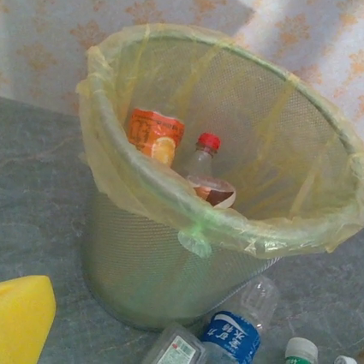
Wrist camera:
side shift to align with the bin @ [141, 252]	0.066 meters left.
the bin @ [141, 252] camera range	0.293 meters.
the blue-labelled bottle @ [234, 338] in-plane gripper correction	0.021 meters right, 0.285 meters down.
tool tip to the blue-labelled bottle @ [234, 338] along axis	0.192 meters.
